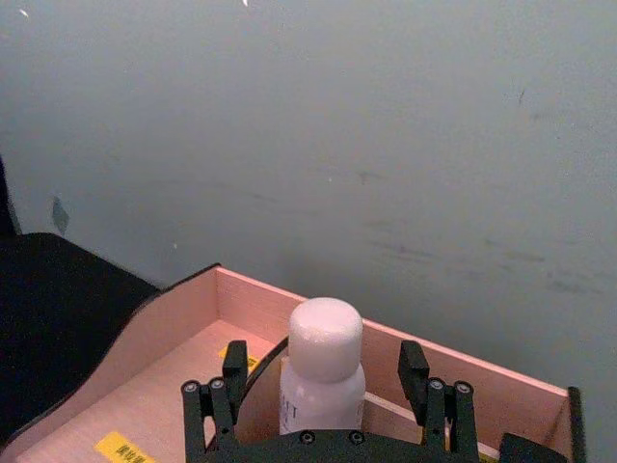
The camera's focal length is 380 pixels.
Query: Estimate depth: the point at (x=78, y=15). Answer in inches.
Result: About 18.8 in
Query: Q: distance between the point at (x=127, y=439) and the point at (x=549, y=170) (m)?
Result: About 0.320 m
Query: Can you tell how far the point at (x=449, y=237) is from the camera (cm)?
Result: About 29.8 cm
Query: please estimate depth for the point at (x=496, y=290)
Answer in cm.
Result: About 29.0 cm
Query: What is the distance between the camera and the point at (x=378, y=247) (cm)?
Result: About 33.7 cm
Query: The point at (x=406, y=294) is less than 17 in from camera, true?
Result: Yes
